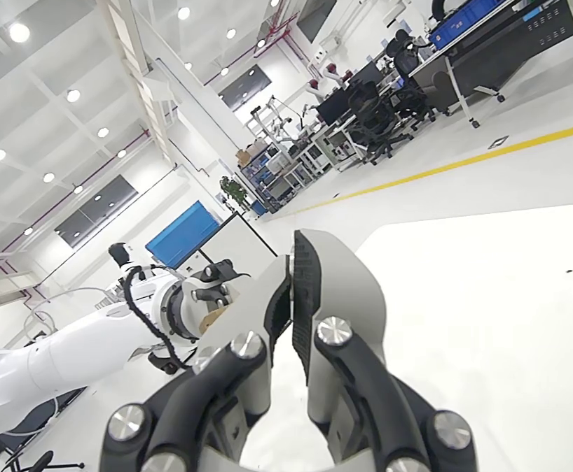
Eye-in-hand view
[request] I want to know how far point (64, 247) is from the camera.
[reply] 271.7 inches
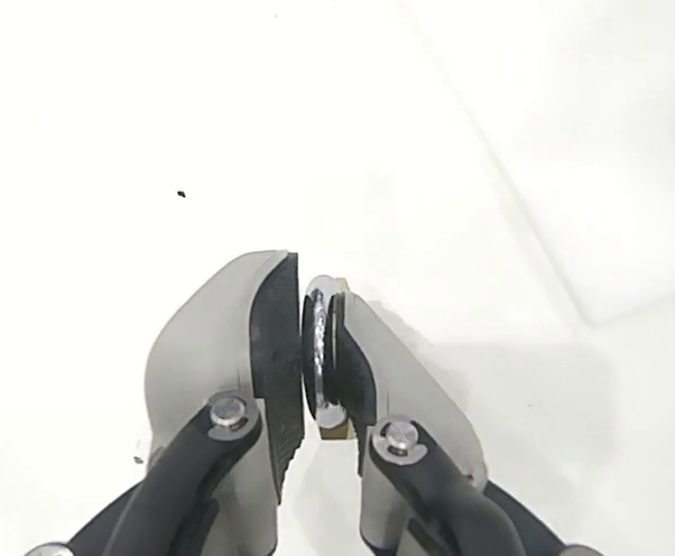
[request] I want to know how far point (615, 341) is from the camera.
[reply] 6.7 inches
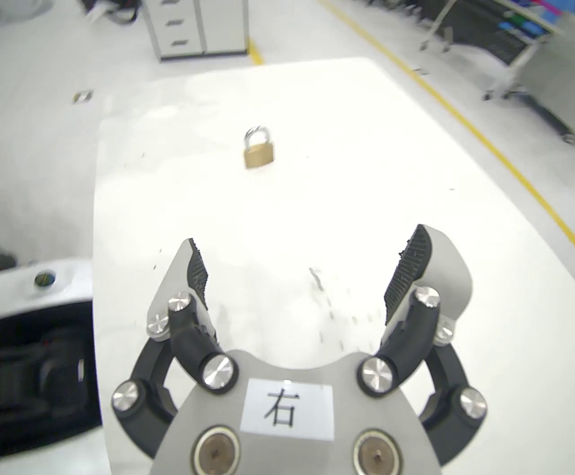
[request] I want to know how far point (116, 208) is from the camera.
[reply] 10.8 inches
